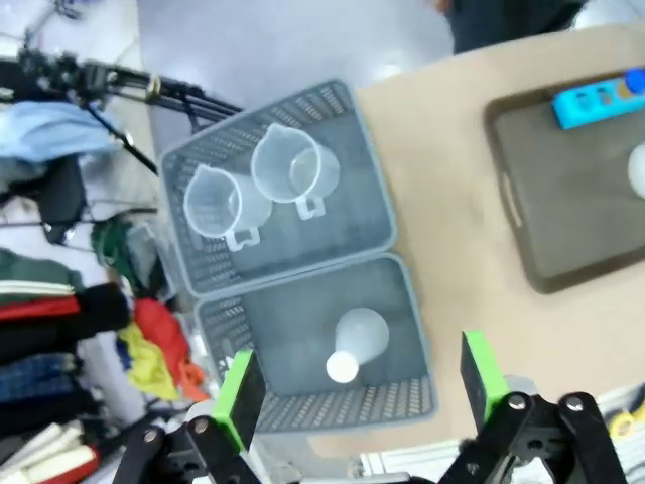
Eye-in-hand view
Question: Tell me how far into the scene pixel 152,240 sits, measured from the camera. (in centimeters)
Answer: It's 159.5 centimeters away.

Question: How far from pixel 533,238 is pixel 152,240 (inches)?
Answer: Around 62.3 inches, point to point.

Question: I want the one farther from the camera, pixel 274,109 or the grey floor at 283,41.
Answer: Farther: the grey floor at 283,41

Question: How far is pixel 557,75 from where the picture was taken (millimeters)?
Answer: Pixel 557,75 sits about 436 millimeters away.

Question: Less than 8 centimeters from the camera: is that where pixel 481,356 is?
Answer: No

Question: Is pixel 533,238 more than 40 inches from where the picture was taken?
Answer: No

